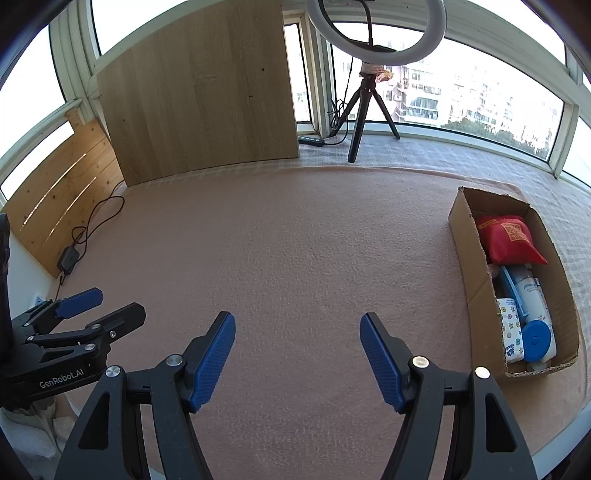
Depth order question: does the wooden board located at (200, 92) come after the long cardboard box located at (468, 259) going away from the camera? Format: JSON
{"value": true}
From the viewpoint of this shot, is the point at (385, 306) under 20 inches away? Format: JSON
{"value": true}
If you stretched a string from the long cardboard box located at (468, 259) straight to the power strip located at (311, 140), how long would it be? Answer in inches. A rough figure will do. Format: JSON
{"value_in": 17}
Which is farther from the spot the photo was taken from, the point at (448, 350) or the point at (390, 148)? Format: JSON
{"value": "point at (390, 148)"}
